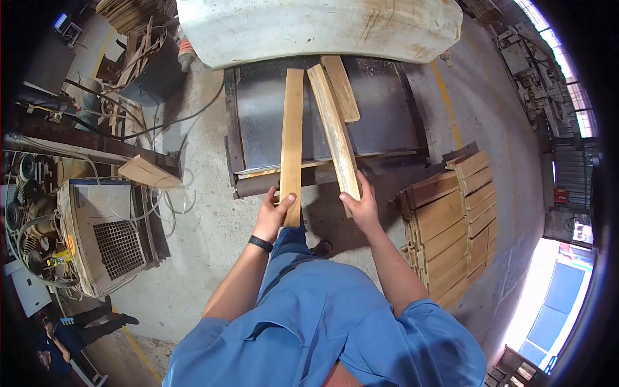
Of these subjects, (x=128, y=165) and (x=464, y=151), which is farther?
(x=464, y=151)

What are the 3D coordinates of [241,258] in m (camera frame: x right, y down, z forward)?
(-0.134, 0.118, 0.401)

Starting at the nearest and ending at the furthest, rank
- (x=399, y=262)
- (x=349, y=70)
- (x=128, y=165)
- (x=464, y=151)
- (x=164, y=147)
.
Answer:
(x=399, y=262)
(x=349, y=70)
(x=128, y=165)
(x=164, y=147)
(x=464, y=151)

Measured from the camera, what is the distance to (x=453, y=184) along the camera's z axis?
46.72 inches

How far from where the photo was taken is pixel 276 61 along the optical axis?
553 millimetres

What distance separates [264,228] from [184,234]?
1.28 m

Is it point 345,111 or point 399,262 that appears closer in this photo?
point 399,262

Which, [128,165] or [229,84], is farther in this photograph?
[128,165]

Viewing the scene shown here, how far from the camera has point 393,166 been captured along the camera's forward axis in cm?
62.1

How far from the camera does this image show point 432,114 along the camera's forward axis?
1.53m

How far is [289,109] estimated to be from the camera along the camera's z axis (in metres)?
0.49

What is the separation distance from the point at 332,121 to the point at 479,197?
154.0 cm

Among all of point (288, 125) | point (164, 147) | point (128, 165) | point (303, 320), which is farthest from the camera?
point (164, 147)

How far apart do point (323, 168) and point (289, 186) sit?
172 millimetres

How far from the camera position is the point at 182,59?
1.025 feet

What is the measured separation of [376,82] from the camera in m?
0.60

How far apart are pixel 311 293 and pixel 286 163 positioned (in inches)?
12.21

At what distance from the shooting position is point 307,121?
22.90 inches

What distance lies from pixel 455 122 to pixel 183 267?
301.8 cm

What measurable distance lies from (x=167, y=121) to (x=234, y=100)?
1.24m

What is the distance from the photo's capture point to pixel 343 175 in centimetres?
51.7

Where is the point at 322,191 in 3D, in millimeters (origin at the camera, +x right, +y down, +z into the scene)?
(137, -91, 1420)

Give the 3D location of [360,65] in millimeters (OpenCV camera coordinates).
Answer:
(213, -514, 586)
